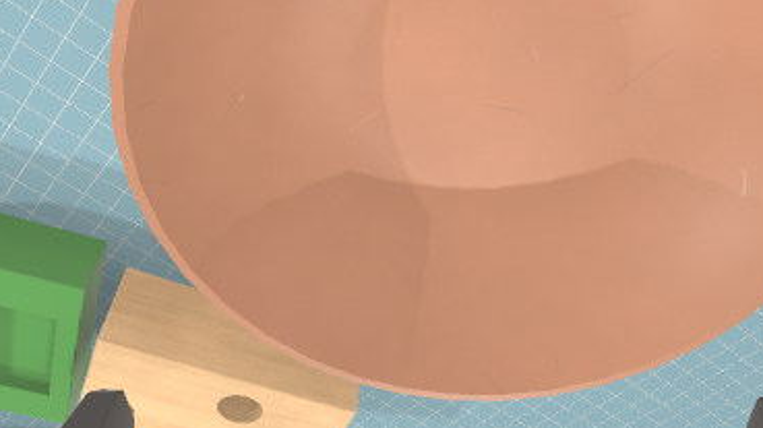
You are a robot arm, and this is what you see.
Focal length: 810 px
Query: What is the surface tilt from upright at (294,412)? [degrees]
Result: 90
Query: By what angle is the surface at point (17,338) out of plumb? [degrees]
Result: 90
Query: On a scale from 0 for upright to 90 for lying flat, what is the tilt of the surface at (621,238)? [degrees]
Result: 54
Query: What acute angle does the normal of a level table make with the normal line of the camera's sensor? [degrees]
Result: 39
